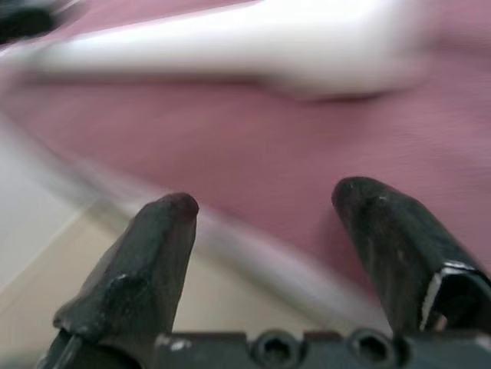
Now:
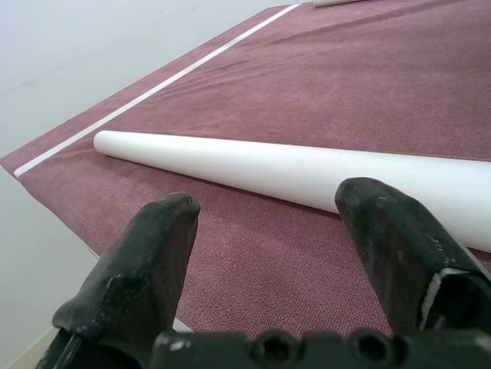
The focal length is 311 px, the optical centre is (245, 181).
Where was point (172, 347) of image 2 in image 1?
on the gripper
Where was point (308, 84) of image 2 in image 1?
out of view
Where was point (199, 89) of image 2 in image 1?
out of view
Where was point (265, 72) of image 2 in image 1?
out of view
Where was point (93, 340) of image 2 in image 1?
on the gripper
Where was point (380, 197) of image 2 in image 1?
on the gripper
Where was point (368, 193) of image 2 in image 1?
on the gripper
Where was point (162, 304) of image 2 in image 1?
on the gripper
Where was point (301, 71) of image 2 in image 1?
out of view
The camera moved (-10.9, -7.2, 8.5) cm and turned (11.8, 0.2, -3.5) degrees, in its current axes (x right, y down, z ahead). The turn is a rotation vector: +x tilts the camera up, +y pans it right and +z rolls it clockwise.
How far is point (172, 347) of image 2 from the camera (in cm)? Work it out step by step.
In image 1: it moves with the camera, so can't triangulate
Depth by eye ≈ 4.9 cm
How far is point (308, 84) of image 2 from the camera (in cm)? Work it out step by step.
In image 1: out of view, so can't triangulate
Depth by eye ≈ 36.4 cm
